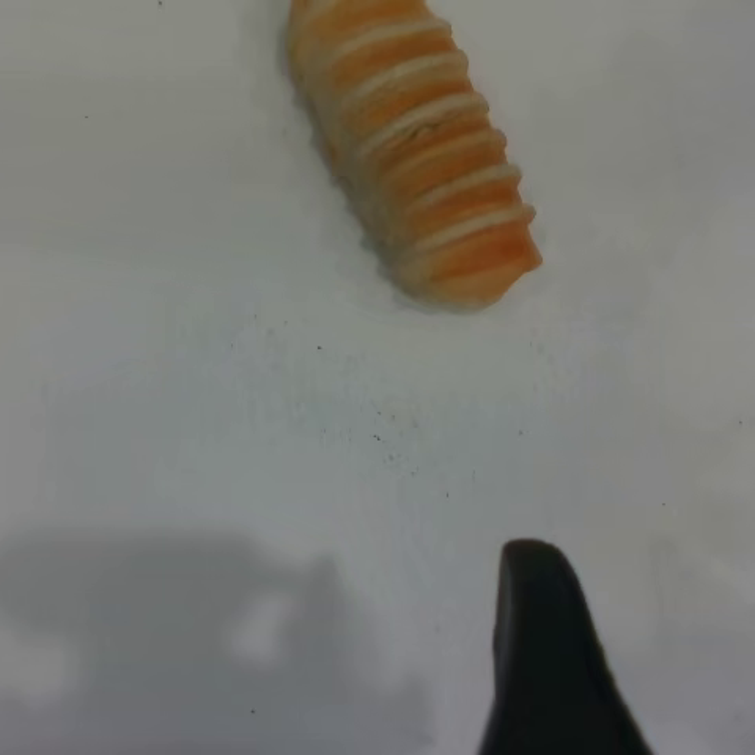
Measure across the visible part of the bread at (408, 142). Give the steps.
Actual size ≈ 6.3 cm
Opposite edges: (339, 177), (486, 105)
Size in the image = √((486 − 339)² + (177 − 105)²) = 164 px
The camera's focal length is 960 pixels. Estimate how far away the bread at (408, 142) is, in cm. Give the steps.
Distance from the camera = focal length × actual size ÷ size in the image = 960 × 6.3 ÷ 164 = 36.9 cm
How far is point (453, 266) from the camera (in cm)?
35.6
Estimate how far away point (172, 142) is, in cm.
38.3
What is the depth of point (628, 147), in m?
0.422
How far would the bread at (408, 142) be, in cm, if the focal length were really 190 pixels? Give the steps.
Distance from the camera = focal length × actual size ÷ size in the image = 190 × 6.3 ÷ 164 = 7.3 cm
